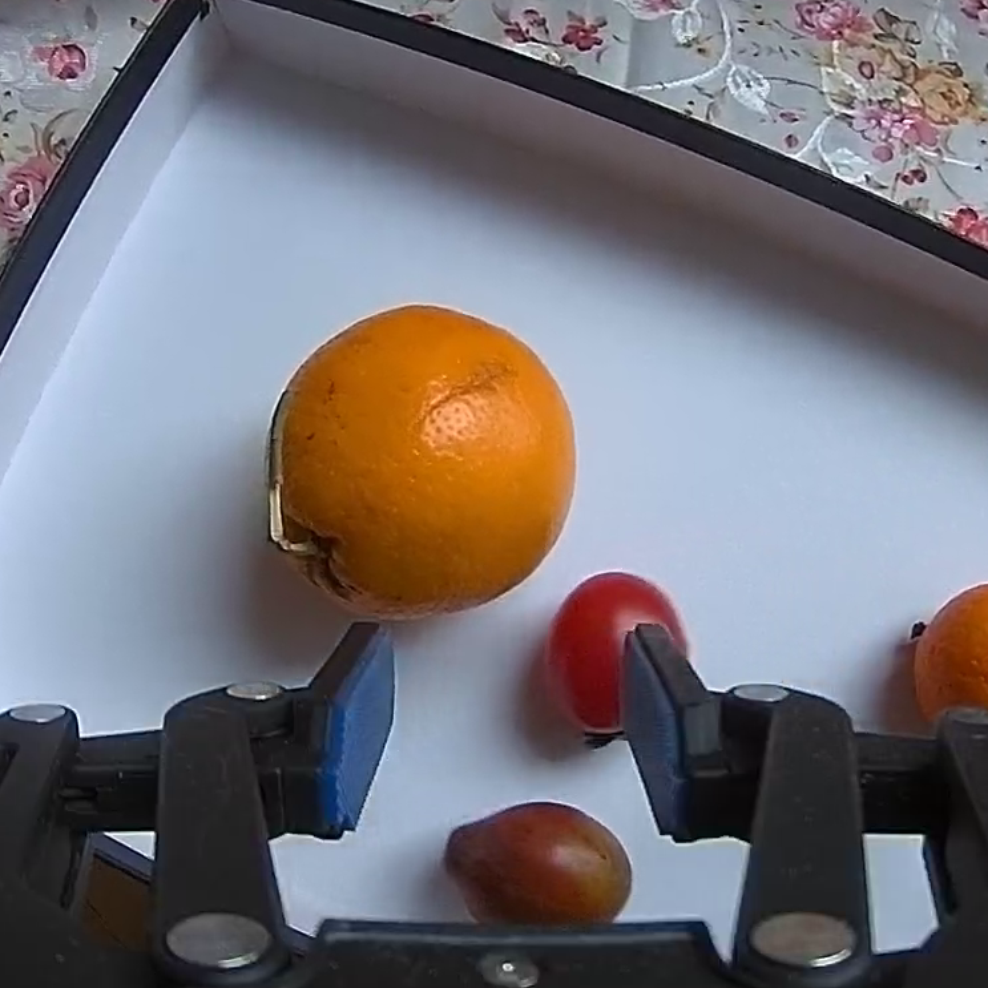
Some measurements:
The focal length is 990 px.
**Is the tomato located at <583, 656> positioned on the right or on the left of the mandarin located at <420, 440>, as seen in the image?**
right

**To get to the tomato located at <583, 656>, does the mandarin need to travel up or down in the frame?**
down

**is a 13 centimeters opening between the fingers too small for the mandarin?**
no

